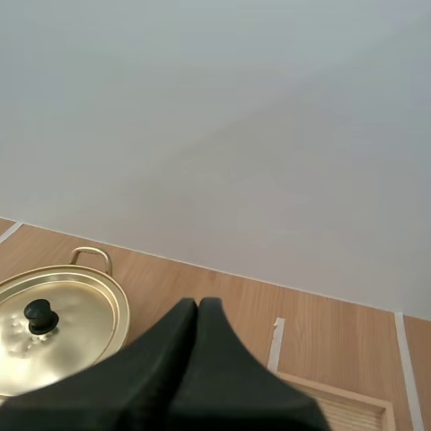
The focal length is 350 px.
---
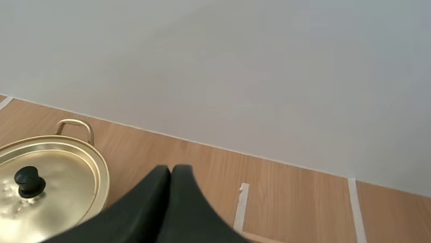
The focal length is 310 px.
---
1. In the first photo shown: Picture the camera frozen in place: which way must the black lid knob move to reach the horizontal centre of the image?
Right
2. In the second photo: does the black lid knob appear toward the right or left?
Left
